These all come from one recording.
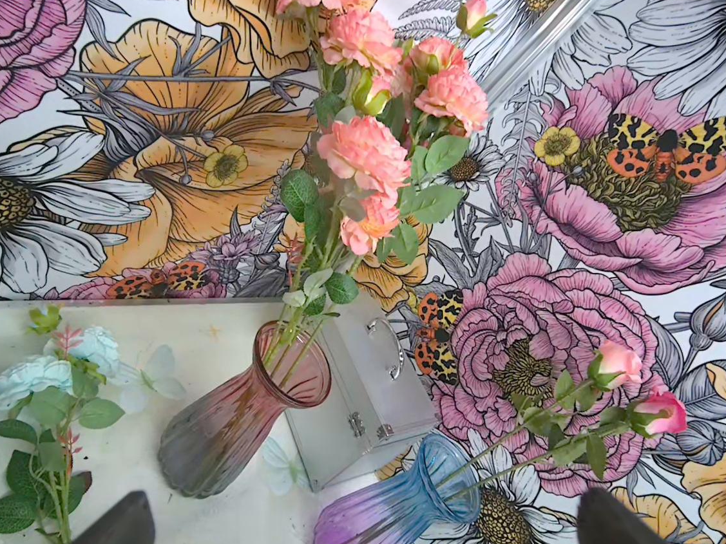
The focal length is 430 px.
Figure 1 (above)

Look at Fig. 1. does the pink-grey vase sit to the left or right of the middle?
left

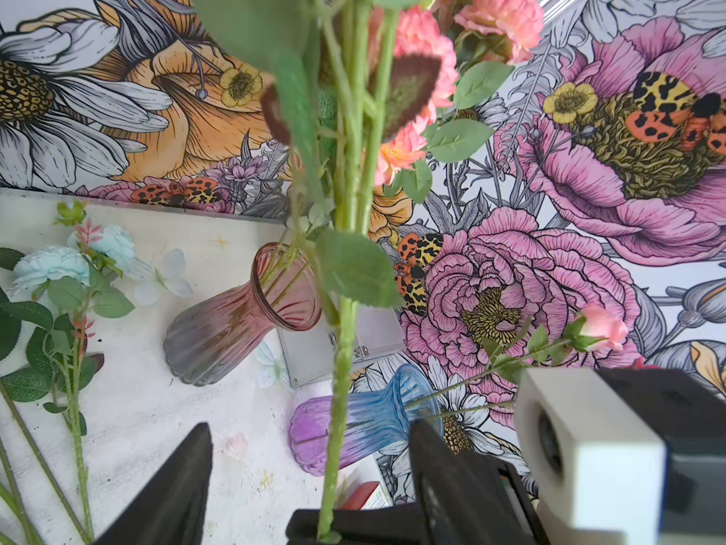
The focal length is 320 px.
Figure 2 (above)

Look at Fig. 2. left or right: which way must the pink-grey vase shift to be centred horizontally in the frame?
right

